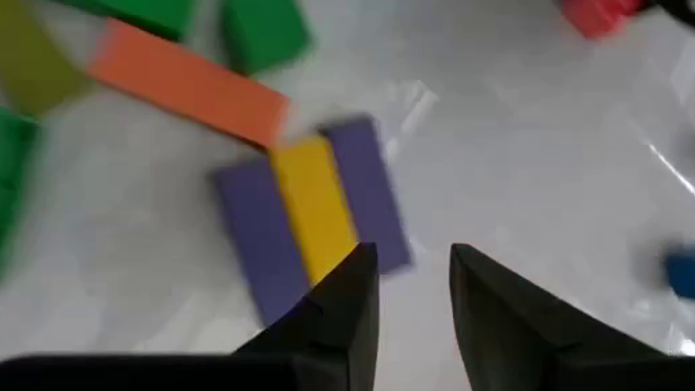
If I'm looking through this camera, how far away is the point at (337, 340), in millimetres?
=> I'd estimate 62 mm.
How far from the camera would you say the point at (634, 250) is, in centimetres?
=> It's 28.8 cm away.
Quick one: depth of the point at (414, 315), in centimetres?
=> Roughly 22.9 cm.
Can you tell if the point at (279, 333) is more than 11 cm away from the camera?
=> No
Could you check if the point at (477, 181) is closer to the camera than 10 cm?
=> No
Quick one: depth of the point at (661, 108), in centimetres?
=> Roughly 29.7 cm.
